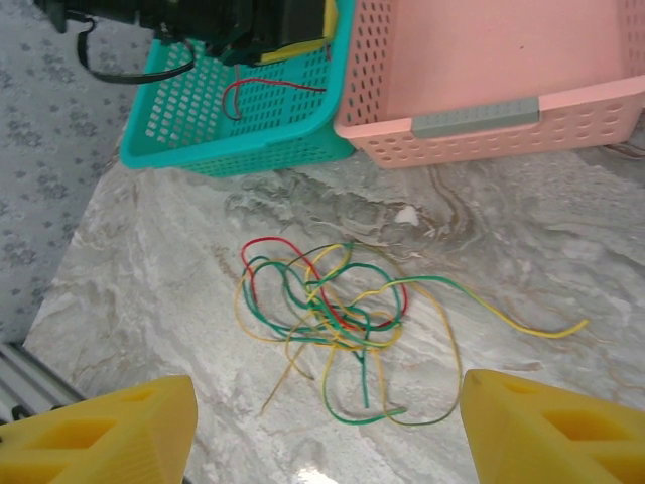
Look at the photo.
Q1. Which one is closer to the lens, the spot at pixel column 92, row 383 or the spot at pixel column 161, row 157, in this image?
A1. The spot at pixel column 161, row 157.

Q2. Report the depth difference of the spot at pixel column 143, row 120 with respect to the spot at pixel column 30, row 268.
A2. -8.1 inches.

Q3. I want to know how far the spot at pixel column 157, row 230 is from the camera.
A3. 20.1 inches.

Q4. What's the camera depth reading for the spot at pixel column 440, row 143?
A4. 11.6 inches.

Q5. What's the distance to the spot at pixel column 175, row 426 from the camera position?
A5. 3.3 inches.

